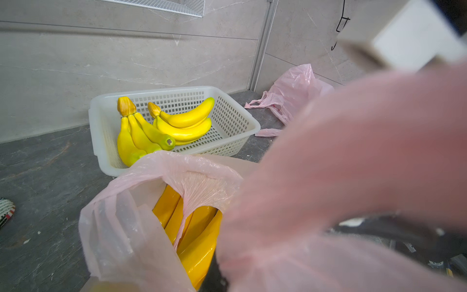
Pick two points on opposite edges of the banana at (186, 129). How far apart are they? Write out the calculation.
Real size ≈ 13.1 cm
Edges: (158, 128), (208, 130)
Size in the image = √((208 − 158)² + (130 − 128)²) = 50 px
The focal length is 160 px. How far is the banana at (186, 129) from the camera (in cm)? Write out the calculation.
Depth = focal length × real size / size in the image = 160 × 13.1 / 50 = 41.9 cm
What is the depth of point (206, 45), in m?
0.639
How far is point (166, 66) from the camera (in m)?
0.572
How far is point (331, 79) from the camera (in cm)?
67.2
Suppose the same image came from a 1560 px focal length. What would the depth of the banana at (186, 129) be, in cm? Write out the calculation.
Depth = focal length × real size / size in the image = 1560 × 13.1 / 50 = 408.7 cm
